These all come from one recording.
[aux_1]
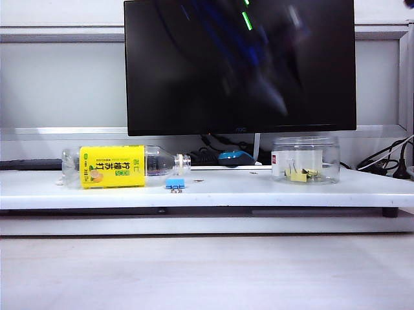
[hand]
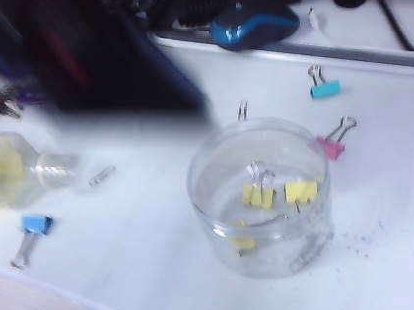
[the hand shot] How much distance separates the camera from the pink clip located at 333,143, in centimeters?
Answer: 38.2 centimetres.
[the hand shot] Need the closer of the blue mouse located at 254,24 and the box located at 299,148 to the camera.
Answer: The box.
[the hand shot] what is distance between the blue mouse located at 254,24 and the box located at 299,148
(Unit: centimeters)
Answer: 17.9 centimetres.
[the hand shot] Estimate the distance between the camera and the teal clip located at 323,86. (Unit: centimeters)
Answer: 41.7 centimetres.
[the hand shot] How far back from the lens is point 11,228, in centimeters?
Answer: 40.8 centimetres.
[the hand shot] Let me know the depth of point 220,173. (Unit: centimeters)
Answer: 35.7 centimetres.
